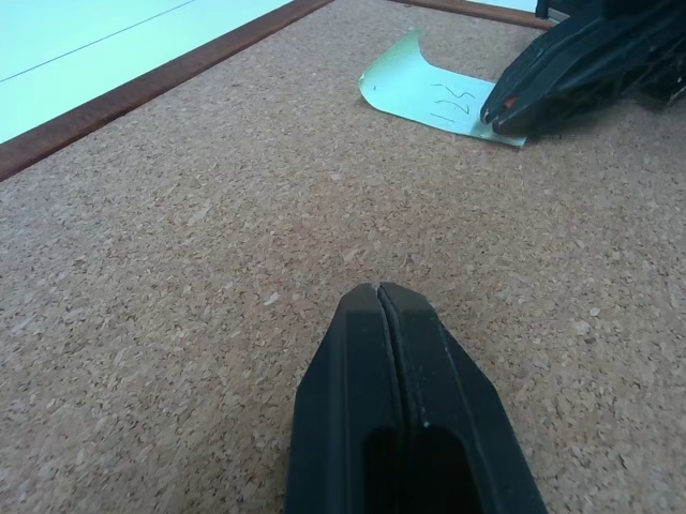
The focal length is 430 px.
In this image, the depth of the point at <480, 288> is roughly 11 cm.
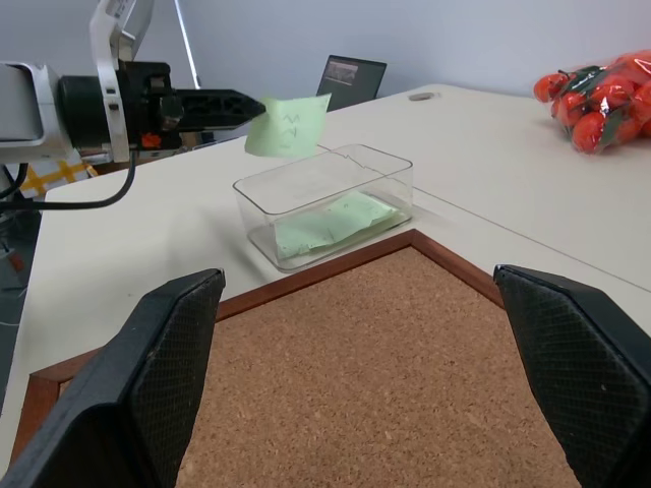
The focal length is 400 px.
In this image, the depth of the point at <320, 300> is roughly 28 cm.
